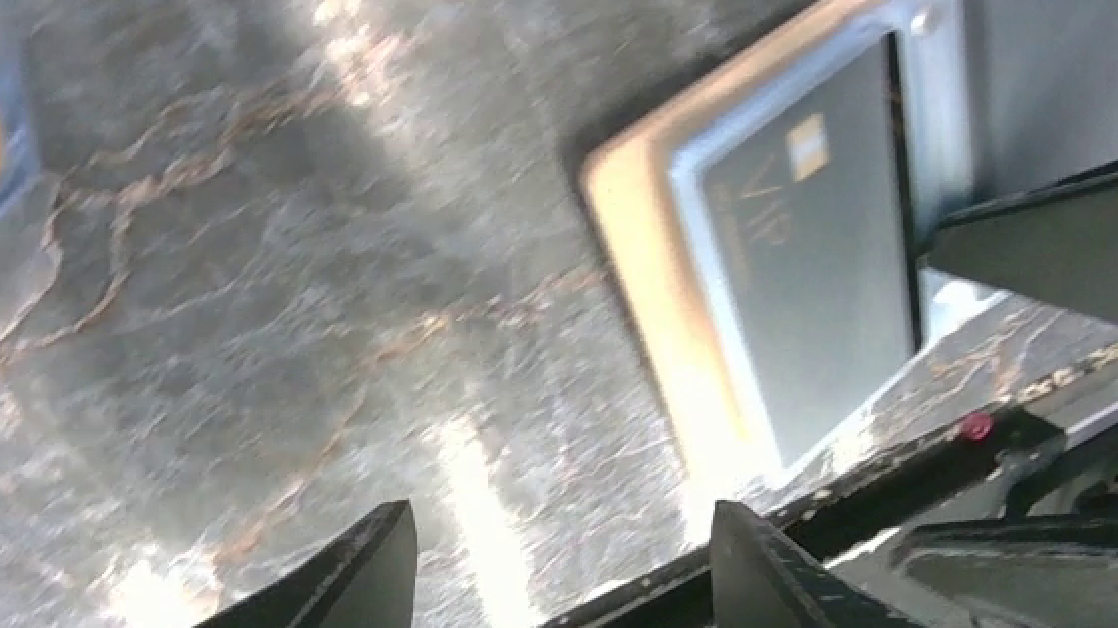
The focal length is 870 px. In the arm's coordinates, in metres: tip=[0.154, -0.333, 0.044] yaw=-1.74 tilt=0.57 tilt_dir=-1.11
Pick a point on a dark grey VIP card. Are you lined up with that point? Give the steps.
Dark grey VIP card: at (793, 223)
Spot straight below the gripper: (478, 421)
Gap right in the picture ≈ 0.067 m
Gap up in the picture ≈ 0.034 m
Picture right, in the arm's axes = (cos(yaw), sin(yaw)) = (cos(-1.74), sin(-1.74)) = (-0.168, -0.986)
Picture up, in the arm's axes = (-sin(yaw), cos(yaw)) = (0.986, -0.168)
Move = gap right × picture right + gap up × picture up = 0.067 × (-0.168, -0.986) + 0.034 × (0.986, -0.168) = (0.022, -0.072) m
Goal = tip + move = (0.154, -0.333) + (0.022, -0.072) = (0.176, -0.405) m
Length of the move = √(0.022² + (-0.072)²) = 0.075 m
Lined up (within 0.02 m)? 0.075 ≥ 0.02, so no
